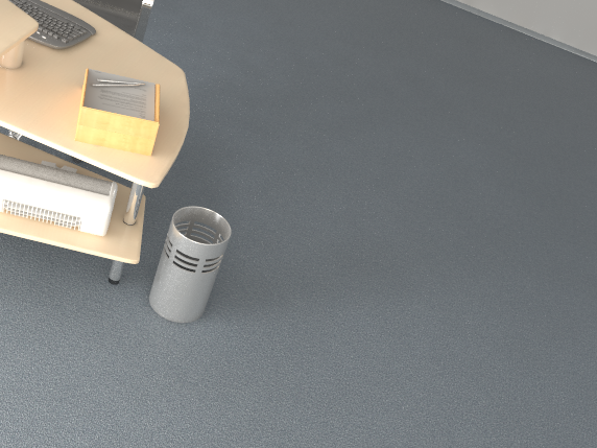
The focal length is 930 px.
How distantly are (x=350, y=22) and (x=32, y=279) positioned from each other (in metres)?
3.34

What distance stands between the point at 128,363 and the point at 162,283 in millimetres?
321

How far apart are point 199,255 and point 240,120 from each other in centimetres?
157

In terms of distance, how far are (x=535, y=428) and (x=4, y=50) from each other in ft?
7.44

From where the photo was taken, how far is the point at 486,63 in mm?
6094

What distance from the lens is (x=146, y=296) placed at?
3.32 metres

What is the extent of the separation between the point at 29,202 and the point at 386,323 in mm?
1474

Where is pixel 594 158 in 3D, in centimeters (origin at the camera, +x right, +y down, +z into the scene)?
(169, -37, 545)

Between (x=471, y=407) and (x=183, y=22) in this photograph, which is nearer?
(x=471, y=407)

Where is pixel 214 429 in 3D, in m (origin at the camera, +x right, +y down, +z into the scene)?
(-0.27, 0.66, 2.93)

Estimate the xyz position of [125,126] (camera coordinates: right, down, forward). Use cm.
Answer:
(-50, -28, 264)

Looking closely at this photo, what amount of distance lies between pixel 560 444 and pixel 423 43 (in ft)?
10.7

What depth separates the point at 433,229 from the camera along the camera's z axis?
4.30 meters

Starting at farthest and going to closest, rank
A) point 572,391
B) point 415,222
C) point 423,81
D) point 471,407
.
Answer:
point 423,81, point 415,222, point 572,391, point 471,407

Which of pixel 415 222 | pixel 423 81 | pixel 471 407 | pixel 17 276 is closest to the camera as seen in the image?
pixel 17 276

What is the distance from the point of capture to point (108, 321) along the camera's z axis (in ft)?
10.4

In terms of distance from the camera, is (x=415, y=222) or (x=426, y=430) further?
(x=415, y=222)

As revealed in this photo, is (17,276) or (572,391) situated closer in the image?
(17,276)

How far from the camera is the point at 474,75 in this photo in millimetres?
5869

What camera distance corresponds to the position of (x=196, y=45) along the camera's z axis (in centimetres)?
502

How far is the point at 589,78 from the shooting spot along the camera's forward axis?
6433 mm

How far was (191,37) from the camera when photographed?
16.7 ft

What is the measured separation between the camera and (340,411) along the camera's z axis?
3178 millimetres
